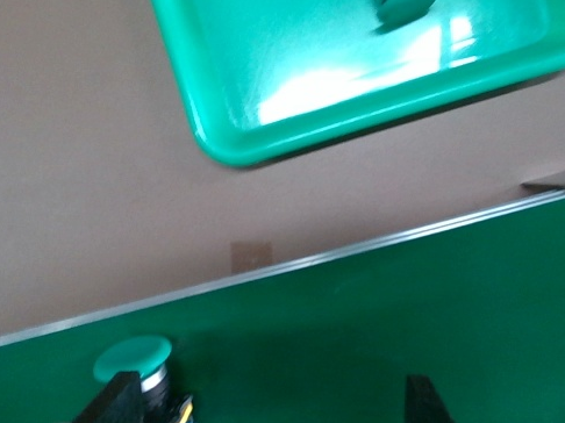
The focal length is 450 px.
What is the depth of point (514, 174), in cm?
29.3
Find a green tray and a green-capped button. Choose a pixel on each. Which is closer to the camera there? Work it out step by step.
Green tray: at (287, 64), depth ≈ 29.6 cm
Green-capped button: at (145, 353), depth ≈ 23.5 cm
Depths: 23.5 < 29.6
Closer to the camera: green-capped button
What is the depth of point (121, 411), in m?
0.13
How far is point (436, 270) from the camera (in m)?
0.23
